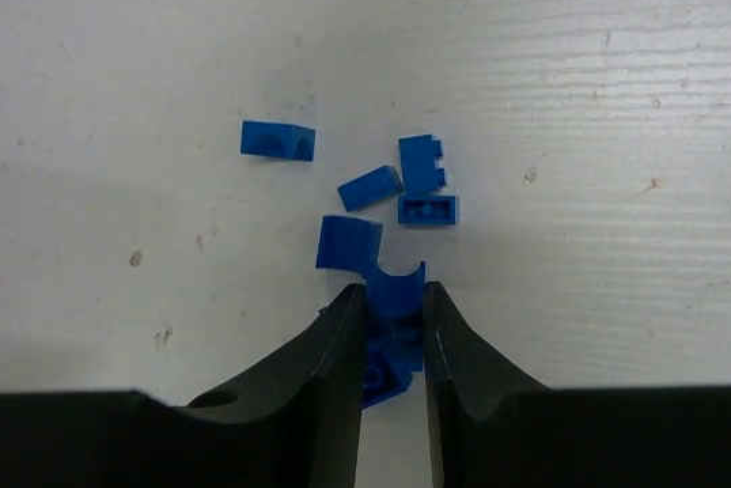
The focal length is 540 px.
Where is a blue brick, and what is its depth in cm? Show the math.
Location: (419, 150)
Opposite edges: (418, 137), (425, 192)
Apparent size = √((425 − 418)² + (192 − 137)²) = 55 px
Actual size ≈ 1.5 cm
Distance = focal length × actual size / apparent size = 540 × 1.5 / 55 = 14.7 cm
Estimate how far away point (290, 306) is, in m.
0.167
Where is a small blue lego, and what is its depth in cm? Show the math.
Location: (262, 139)
Opposite edges: (240, 136), (315, 144)
Apparent size = √((315 − 240)² + (144 − 136)²) = 75 px
Actual size ≈ 2.1 cm
Distance = focal length × actual size / apparent size = 540 × 2.1 / 75 = 15.1 cm
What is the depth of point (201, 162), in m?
0.169
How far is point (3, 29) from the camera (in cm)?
17.9
